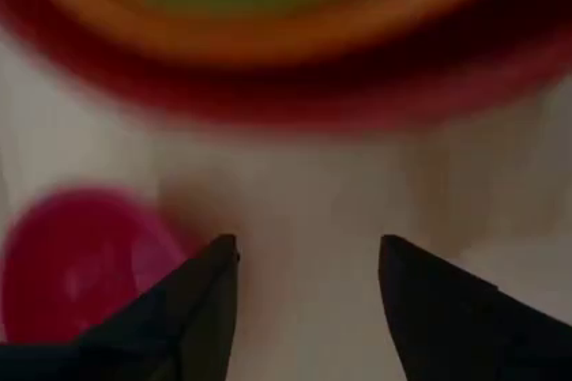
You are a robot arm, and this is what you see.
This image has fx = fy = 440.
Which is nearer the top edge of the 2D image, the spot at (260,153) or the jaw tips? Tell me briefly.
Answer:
The spot at (260,153) is nearer the top of the 2D image than the jaw tips.
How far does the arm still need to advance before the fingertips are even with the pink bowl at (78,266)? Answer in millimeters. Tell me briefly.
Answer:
The gripper's remaining advance to be level with the pink bowl at (78,266) is 102 mm.
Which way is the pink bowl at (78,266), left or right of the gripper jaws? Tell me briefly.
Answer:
To line up with the pink bowl at (78,266), the gripper must shift left.
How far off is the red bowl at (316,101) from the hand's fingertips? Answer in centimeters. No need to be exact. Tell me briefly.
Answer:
The Euclidean distance from the gripper fingertips to the red bowl at (316,101) is 4 cm.
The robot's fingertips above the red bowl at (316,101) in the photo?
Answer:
No.
